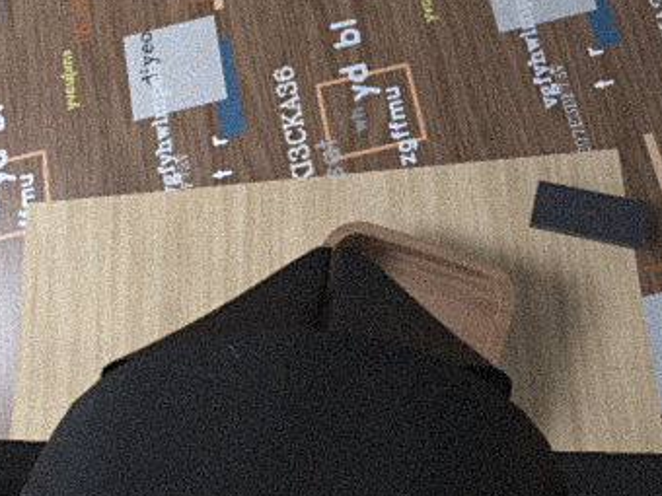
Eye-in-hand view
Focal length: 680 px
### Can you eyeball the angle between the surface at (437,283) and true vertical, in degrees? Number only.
90

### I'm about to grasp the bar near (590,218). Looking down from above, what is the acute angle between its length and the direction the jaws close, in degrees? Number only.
13

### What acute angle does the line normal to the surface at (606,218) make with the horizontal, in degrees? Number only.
90

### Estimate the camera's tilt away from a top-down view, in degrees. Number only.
15

